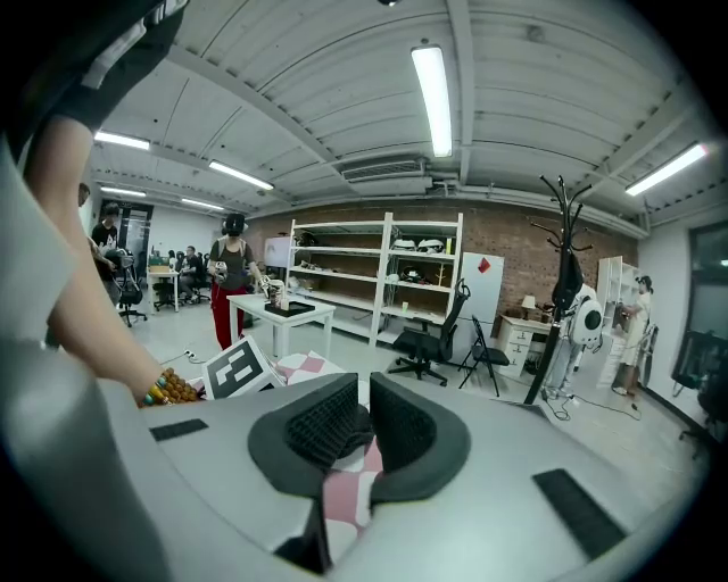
Query: From this vantage point, how far off is the surface at (477, 389), in centimetres? Return JSON.
Result: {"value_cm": 161}
Query: From this vantage point, how far off is the surface at (494, 299), in centimetres? Return JSON.
Result: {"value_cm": 189}
Query: From this vantage point, how far off is the surface at (390, 305), in centimetres? Return JSON.
Result: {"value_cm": 292}
